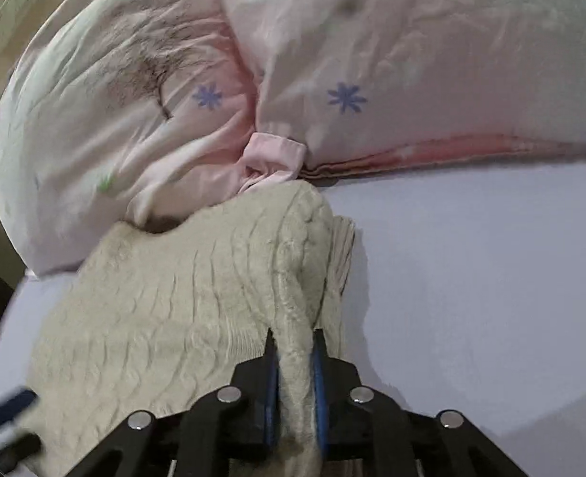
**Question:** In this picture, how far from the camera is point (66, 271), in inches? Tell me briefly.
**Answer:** 12.9 in from the camera.

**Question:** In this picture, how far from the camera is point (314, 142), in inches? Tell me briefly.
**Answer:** 8.1 in from the camera.

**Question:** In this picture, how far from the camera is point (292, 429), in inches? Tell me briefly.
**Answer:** 3.0 in from the camera.

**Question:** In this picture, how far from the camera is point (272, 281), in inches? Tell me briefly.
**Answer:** 4.6 in from the camera.

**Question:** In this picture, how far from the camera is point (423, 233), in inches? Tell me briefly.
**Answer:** 6.4 in from the camera.

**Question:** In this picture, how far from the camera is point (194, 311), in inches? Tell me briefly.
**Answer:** 5.1 in from the camera.

